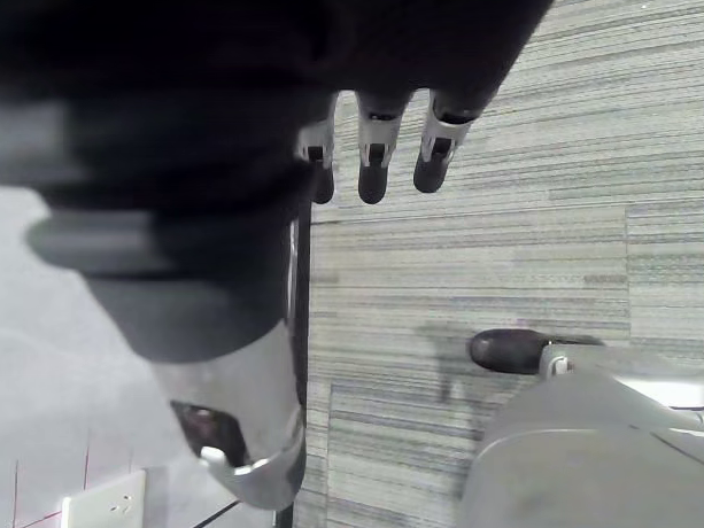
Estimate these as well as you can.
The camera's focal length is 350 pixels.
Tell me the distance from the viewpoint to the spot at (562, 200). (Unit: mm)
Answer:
The spot at (562, 200) sits 614 mm from the camera.
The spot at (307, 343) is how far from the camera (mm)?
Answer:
The camera depth at the spot at (307, 343) is 754 mm.
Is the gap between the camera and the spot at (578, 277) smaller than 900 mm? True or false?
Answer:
True
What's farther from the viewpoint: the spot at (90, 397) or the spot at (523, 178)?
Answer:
Depth comparison of the spot at (90, 397) and the spot at (523, 178): the farther is the spot at (523, 178).
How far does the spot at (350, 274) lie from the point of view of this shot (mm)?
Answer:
From the viewpoint of this photo, the spot at (350, 274) is 741 mm away.
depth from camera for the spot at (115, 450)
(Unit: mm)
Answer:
The camera is separated from the spot at (115, 450) by 385 mm.
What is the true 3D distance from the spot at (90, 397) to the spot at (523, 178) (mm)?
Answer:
Between the spot at (90, 397) and the spot at (523, 178), the distance is 724 mm.
